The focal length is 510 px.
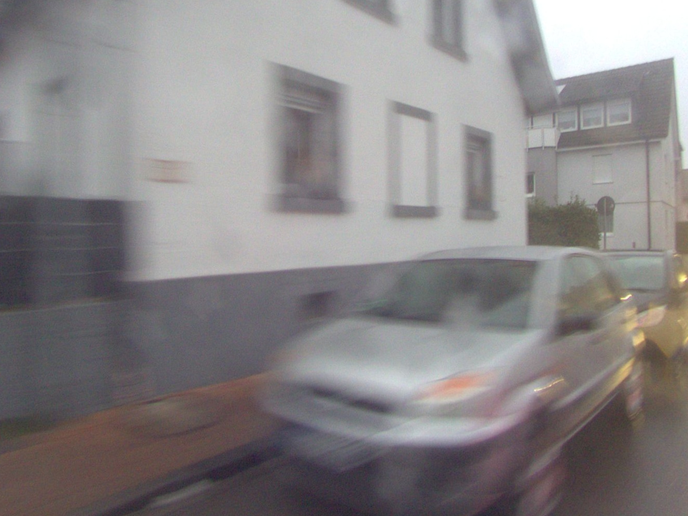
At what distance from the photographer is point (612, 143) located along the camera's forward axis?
25.9 meters

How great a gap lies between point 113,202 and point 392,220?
4276 millimetres

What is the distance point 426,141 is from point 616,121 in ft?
73.2

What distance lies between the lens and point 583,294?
4071mm

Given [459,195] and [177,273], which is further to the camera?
[459,195]

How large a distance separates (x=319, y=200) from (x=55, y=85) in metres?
3.28

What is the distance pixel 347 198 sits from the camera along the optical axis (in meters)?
6.79

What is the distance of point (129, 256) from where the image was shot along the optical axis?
4.51 meters

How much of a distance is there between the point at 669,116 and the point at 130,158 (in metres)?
27.3

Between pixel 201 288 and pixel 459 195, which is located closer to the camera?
pixel 201 288

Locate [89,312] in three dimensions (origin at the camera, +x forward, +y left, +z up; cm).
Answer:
(416, 210, -43)

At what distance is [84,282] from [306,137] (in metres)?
3.74

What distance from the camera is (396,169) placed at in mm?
7658

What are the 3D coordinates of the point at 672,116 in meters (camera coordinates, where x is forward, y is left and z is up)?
(28.24, -17.59, 7.32)

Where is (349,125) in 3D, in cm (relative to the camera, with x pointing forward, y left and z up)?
(686, -7, 171)

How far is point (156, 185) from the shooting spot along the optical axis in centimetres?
473

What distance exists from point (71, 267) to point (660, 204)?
27.1 m

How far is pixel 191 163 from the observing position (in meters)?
5.03

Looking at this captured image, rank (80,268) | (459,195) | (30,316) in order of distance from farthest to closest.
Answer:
(459,195)
(80,268)
(30,316)

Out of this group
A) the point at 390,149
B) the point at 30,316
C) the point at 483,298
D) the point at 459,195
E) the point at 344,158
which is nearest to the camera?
the point at 30,316

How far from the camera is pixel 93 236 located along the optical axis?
13.9 feet

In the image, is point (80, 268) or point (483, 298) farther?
point (483, 298)

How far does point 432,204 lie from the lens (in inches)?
331
